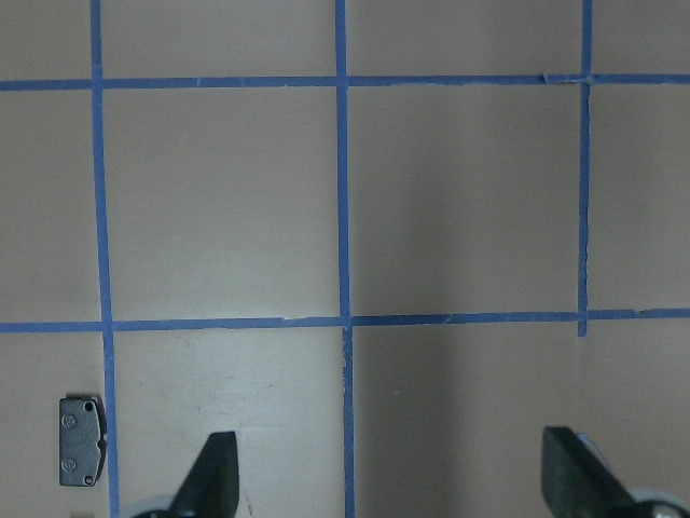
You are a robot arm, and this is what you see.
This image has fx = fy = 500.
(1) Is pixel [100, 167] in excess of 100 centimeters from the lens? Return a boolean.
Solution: False
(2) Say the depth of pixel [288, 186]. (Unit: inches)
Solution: 19.7 inches
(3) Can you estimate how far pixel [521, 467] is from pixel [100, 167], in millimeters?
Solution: 525 millimeters
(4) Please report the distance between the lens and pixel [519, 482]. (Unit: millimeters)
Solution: 520 millimeters
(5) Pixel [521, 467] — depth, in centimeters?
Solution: 52.0 centimeters
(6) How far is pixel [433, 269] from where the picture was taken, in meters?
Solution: 0.507 meters
